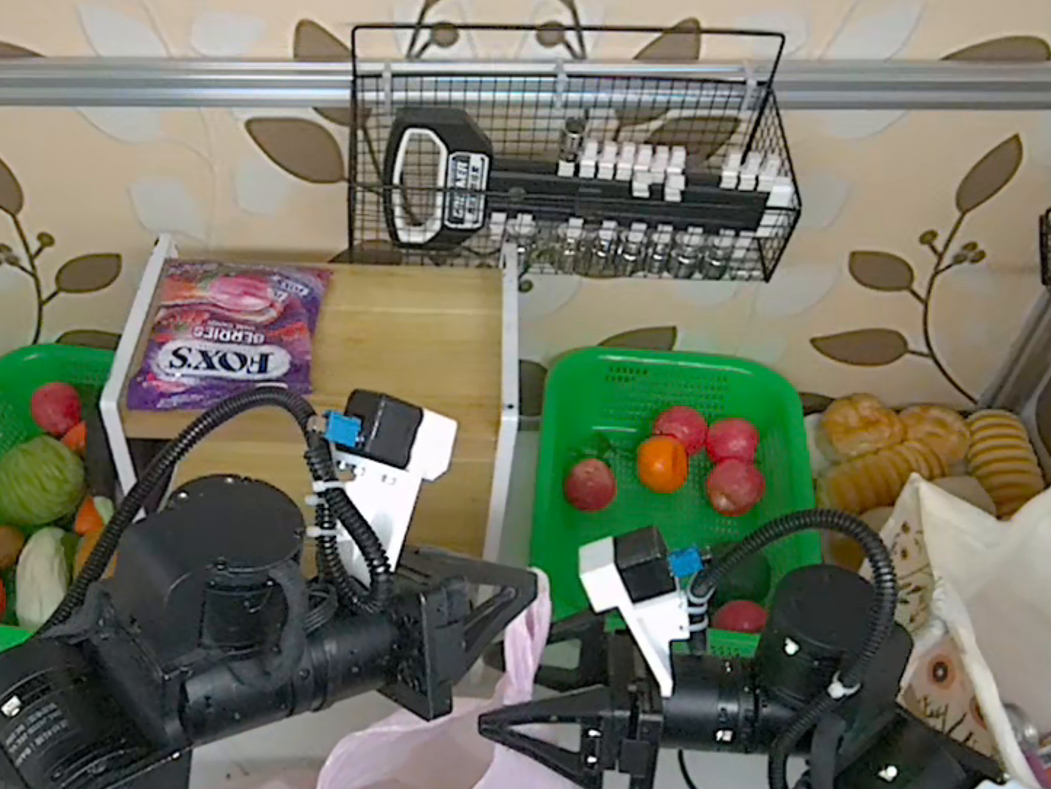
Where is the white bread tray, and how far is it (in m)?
(868, 446), 1.150 m
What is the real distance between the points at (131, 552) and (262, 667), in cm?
9.0
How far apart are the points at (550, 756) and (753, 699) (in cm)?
11.8
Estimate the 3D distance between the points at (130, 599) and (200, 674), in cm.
5.2
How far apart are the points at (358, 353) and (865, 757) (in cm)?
45.3
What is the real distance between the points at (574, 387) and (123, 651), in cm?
79.0
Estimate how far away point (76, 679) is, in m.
0.433
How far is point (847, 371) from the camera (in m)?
1.188
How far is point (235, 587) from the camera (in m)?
0.405
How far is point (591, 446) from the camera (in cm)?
116.9
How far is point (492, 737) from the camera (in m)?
0.621
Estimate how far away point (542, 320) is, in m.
1.148
